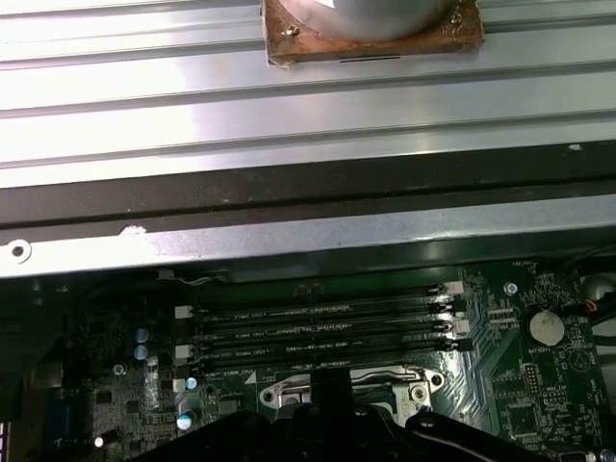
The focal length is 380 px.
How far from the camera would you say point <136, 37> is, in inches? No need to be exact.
It's roughly 11 in from the lens.

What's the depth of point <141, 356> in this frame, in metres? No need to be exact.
It's roughly 0.21 m from the lens.

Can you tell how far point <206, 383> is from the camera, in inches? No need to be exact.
Point <206, 383> sits about 8 in away.

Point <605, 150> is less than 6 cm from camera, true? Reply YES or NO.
NO

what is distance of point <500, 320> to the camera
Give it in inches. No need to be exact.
Estimated at 9 in.

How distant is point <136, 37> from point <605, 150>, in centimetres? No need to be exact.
approx 31 cm

